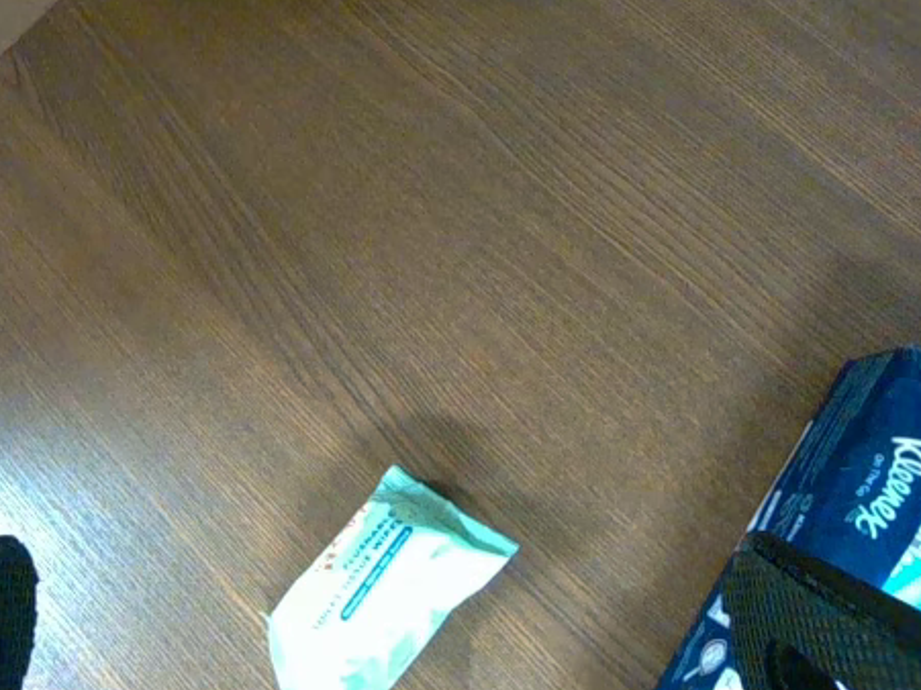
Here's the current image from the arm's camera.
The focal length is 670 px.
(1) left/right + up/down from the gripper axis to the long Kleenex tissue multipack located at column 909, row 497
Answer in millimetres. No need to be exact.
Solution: 199 mm to the right, 97 mm down.
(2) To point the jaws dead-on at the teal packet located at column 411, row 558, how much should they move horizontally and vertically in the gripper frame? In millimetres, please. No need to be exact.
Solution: 3 mm to the right, 141 mm down.
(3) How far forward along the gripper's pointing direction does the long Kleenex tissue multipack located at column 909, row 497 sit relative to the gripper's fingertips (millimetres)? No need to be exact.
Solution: 134 mm.
